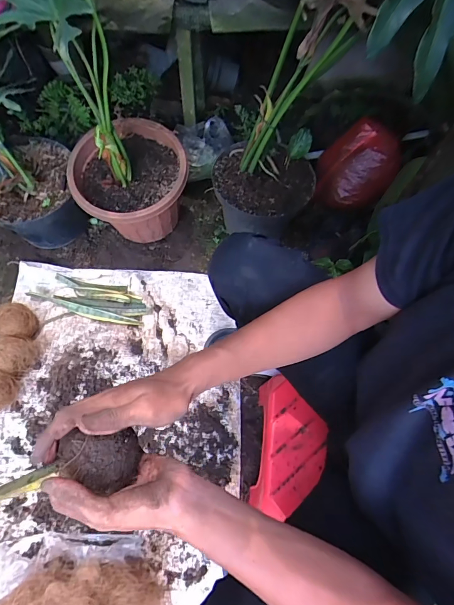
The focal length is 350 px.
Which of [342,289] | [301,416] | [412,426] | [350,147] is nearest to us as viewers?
[412,426]

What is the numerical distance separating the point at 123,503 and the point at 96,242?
904 millimetres

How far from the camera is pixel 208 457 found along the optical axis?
2.702 ft

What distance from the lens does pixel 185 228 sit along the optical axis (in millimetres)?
1088

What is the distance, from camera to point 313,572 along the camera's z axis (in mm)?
318

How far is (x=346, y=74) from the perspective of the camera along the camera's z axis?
1120 millimetres

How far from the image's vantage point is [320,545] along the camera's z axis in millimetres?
346

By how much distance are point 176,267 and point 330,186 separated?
523 millimetres

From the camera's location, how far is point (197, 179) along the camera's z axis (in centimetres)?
107.4

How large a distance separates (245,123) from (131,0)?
521 mm

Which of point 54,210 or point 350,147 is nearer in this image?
point 54,210

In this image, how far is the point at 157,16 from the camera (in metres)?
0.81

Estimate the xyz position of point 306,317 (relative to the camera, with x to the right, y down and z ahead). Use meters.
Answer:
(0.096, 0.019, 0.421)

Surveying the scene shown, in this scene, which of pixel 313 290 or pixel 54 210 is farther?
pixel 54 210

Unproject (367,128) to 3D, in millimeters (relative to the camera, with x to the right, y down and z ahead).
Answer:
(392, -486, 973)

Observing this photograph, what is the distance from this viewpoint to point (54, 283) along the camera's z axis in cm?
97.9

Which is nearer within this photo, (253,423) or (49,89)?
(253,423)

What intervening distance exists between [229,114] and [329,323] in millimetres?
1080

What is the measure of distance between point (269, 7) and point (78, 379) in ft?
3.23

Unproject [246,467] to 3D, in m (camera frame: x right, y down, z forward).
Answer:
(0.045, 0.386, 0.817)

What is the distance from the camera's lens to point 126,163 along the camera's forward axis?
0.85m

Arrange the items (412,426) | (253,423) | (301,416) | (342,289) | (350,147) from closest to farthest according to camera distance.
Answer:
1. (412,426)
2. (342,289)
3. (301,416)
4. (253,423)
5. (350,147)

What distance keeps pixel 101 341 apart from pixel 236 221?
1.590 feet
